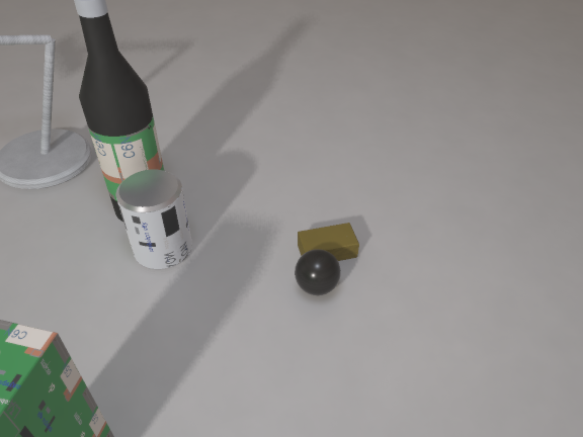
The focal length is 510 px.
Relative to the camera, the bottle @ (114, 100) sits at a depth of 590 millimeters.
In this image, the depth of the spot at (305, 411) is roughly 542 millimeters.
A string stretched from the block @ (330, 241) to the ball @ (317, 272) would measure 74 millimeters.
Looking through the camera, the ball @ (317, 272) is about 605 millimeters away.
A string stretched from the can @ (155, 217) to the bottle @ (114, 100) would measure 139 millimeters.
